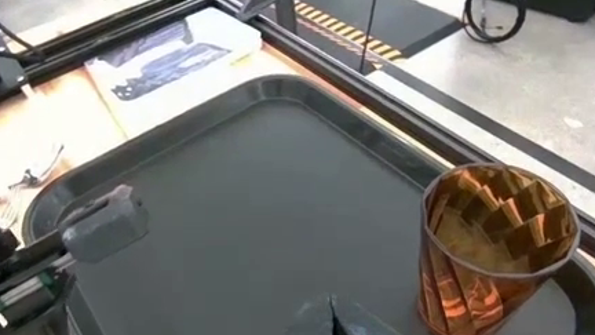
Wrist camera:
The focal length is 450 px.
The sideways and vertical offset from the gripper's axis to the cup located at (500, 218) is 13.9cm right and 4.5cm down.
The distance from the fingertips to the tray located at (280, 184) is 37.1cm.
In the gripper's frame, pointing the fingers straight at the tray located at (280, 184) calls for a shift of 2.2cm left and 6.0cm down.
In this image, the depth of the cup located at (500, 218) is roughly 31.7cm.
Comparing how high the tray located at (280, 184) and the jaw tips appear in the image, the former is higher.
